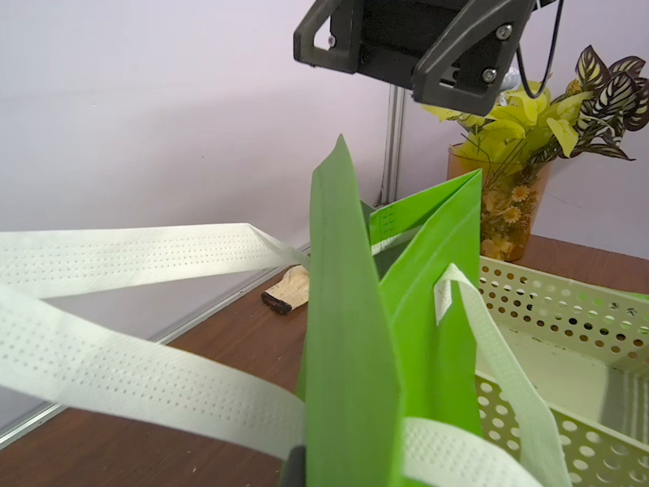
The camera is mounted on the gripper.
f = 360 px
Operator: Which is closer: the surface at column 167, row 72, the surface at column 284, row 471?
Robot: the surface at column 284, row 471
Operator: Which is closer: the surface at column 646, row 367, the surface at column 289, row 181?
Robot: the surface at column 646, row 367
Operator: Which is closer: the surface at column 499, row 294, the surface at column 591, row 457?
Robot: the surface at column 591, row 457
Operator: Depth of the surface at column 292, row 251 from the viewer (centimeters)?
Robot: approximately 16.2 centimeters
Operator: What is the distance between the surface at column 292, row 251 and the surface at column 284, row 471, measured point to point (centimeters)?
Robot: approximately 9.2 centimeters
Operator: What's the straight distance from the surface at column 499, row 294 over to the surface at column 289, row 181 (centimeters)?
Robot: approximately 37.0 centimeters
